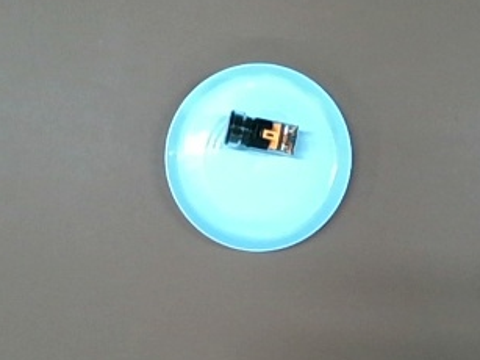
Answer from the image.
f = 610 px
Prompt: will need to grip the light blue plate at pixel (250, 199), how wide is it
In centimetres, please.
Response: 18.5 cm, roughly.

